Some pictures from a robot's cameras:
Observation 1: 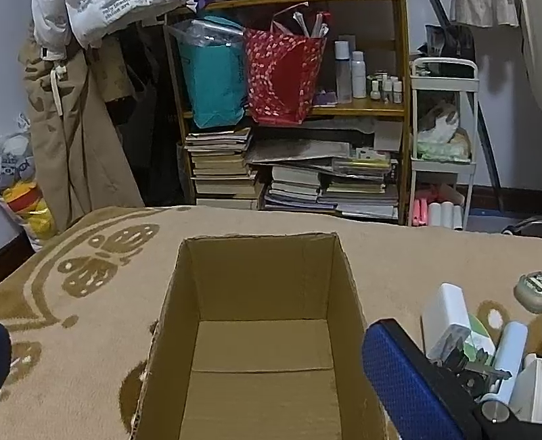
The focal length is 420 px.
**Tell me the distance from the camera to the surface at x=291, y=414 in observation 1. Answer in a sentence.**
Along the camera's viewing axis, the surface at x=291, y=414 in observation 1 is 33.8 centimetres out.

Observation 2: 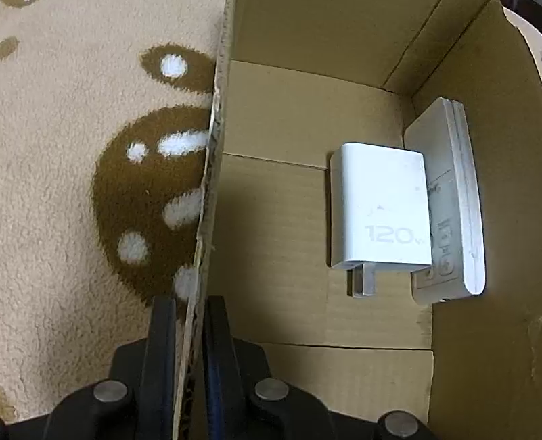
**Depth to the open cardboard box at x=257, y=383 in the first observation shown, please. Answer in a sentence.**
By my estimate, the open cardboard box at x=257, y=383 in the first observation shown is 36.8 centimetres from the camera.

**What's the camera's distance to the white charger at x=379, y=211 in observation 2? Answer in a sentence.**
The camera depth at the white charger at x=379, y=211 in observation 2 is 20.8 centimetres.

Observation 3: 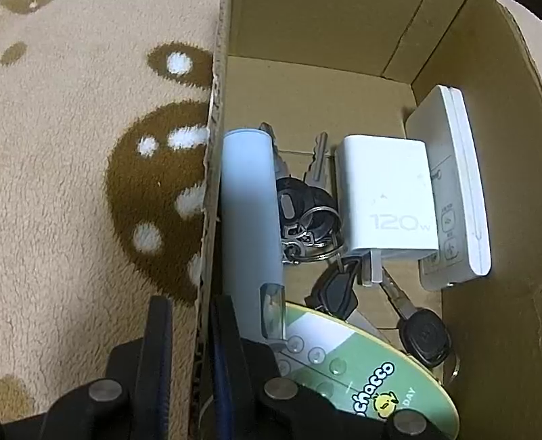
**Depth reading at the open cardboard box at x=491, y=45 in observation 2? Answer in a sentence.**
The open cardboard box at x=491, y=45 in observation 2 appears at a camera distance of 18.9 centimetres.

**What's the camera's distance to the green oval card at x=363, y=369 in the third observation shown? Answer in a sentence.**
The green oval card at x=363, y=369 in the third observation shown is at a depth of 19.4 centimetres.

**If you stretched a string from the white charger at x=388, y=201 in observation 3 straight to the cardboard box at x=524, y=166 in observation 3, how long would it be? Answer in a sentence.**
As the crow flies, the white charger at x=388, y=201 in observation 3 to the cardboard box at x=524, y=166 in observation 3 is 7.4 centimetres.

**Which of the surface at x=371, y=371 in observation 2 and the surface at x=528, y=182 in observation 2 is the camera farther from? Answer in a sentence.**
Of the surface at x=371, y=371 in observation 2 and the surface at x=528, y=182 in observation 2, the one farther from the camera is the surface at x=371, y=371 in observation 2.

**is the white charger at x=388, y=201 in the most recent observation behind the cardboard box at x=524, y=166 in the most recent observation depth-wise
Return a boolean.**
True

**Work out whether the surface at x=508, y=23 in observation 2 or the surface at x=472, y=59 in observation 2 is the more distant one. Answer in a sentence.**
Between the surface at x=508, y=23 in observation 2 and the surface at x=472, y=59 in observation 2, the one lying at greater depth is the surface at x=472, y=59 in observation 2.

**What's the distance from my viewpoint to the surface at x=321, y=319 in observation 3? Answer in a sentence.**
The surface at x=321, y=319 in observation 3 sits 20.1 centimetres from the camera.

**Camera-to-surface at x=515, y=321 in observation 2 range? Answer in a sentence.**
The camera sees the surface at x=515, y=321 in observation 2 at a depth of 16.3 centimetres.

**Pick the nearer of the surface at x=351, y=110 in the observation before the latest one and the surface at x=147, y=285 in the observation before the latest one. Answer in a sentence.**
Looking at the surface at x=351, y=110 in the observation before the latest one and the surface at x=147, y=285 in the observation before the latest one, what sits nearer the lens is the surface at x=147, y=285 in the observation before the latest one.

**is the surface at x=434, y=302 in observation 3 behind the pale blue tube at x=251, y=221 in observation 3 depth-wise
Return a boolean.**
True

